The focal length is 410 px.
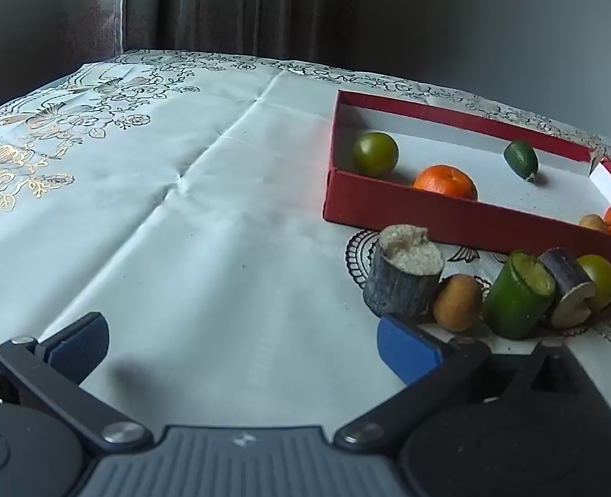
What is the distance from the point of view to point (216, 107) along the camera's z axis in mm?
383

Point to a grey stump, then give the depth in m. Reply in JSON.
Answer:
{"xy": [403, 269], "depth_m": 0.176}

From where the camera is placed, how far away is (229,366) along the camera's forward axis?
0.156 metres

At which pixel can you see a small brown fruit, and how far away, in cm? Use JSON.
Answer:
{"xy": [458, 303], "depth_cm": 17.8}

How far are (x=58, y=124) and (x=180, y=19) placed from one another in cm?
44.0

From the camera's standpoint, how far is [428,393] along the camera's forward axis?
0.078 meters

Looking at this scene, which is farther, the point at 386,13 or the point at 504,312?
the point at 386,13

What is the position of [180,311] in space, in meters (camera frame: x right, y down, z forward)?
(-0.055, 0.029, 0.174)

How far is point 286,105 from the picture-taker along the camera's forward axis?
0.406 m

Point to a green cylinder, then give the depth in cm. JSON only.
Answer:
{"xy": [521, 303], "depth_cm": 17.8}

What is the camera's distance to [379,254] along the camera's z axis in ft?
0.602

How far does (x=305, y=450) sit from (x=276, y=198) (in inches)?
8.22

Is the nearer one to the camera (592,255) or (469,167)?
(592,255)

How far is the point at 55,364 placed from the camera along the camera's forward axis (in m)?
0.091

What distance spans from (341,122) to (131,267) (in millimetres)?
256

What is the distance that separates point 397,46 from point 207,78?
2.975 feet

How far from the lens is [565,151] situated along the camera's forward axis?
37.5 centimetres

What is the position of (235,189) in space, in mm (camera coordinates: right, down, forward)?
(-45, -38, 260)

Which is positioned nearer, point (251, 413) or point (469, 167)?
point (251, 413)

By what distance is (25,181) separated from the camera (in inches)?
9.24
